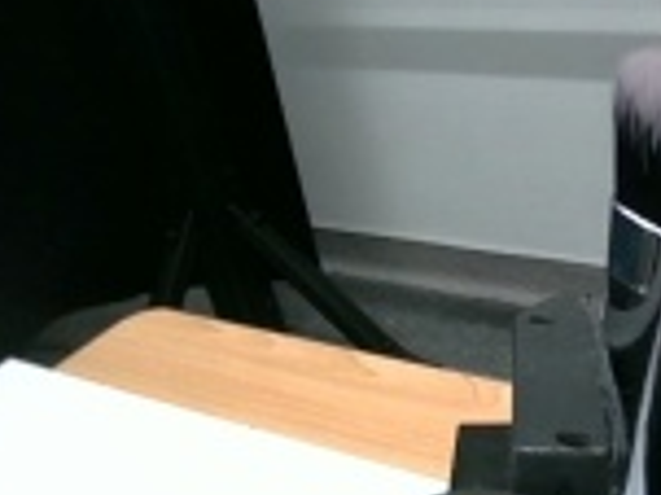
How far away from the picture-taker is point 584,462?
2.92 inches

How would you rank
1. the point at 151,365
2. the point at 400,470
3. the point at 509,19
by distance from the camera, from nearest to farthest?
the point at 400,470
the point at 151,365
the point at 509,19

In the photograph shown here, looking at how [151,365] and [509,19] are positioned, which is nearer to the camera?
[151,365]

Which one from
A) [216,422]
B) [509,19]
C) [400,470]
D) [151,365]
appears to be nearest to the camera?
[400,470]

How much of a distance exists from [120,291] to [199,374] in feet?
3.61

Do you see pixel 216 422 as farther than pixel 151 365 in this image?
No

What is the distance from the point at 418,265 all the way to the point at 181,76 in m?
0.57

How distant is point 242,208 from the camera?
1663mm

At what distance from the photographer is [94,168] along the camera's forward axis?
1602 millimetres

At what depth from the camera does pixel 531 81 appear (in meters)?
1.51

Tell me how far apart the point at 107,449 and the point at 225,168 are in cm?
113.2

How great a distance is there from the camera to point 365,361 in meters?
0.56

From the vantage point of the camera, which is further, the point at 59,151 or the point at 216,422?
the point at 59,151

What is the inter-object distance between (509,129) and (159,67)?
1.795 ft

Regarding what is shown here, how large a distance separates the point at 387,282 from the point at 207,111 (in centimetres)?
50.9

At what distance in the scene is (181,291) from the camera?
1699 mm

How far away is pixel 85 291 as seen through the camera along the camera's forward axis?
5.304ft

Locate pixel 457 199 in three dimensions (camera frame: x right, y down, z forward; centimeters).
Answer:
(23.2, -8.7, 172.0)

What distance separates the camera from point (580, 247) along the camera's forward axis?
1.61 meters

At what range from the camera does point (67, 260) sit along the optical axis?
1.58m

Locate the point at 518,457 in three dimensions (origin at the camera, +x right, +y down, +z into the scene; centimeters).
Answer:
(1.5, 1.7, 7.6)

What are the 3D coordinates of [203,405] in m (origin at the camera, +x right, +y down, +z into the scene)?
(-0.069, 0.091, 0.568)

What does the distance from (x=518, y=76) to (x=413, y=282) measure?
0.51m
